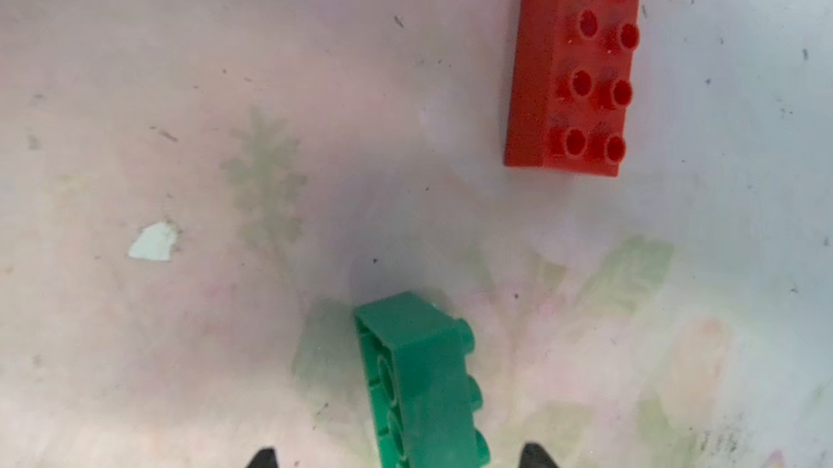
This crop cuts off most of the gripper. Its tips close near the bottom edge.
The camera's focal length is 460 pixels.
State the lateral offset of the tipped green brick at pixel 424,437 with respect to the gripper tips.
right: 0.3 inches
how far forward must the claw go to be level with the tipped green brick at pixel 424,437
0.6 inches
